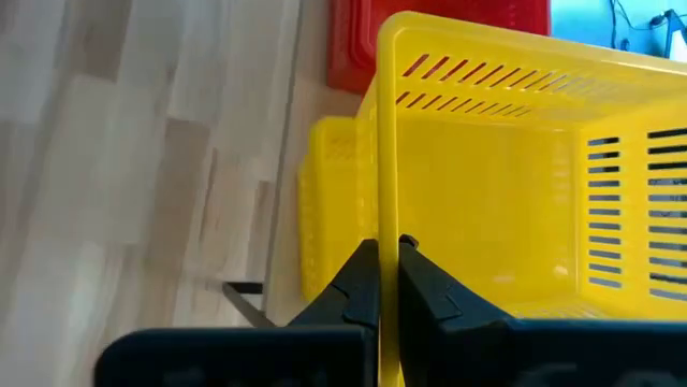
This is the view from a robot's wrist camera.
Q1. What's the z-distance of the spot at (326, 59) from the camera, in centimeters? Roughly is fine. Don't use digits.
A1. twenty-four centimetres

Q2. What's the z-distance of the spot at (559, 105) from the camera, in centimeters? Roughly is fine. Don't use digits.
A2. seventeen centimetres

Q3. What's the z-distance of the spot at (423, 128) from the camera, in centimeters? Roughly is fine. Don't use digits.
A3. eighteen centimetres

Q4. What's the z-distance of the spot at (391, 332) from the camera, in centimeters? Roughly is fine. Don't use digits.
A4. nine centimetres

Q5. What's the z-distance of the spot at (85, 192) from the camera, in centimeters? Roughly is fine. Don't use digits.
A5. twenty-eight centimetres

